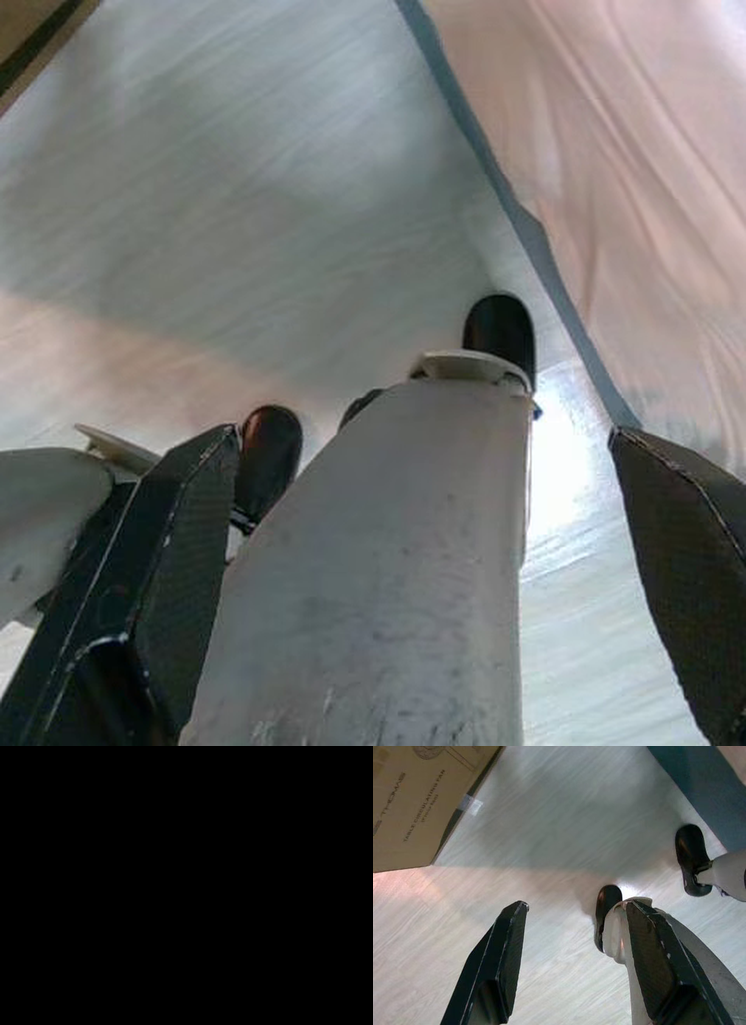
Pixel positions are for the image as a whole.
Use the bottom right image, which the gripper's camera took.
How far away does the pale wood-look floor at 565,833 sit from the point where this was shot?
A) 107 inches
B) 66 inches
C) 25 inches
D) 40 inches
C
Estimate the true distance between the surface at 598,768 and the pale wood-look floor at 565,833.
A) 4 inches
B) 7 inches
B
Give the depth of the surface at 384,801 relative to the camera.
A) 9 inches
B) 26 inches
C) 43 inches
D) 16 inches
D
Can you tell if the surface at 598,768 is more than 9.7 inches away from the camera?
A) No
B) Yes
B
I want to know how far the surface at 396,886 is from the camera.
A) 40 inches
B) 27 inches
B
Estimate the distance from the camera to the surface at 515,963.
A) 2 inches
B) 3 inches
B
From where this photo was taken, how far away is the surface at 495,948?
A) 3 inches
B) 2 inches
A
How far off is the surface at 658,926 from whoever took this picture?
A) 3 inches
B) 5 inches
A
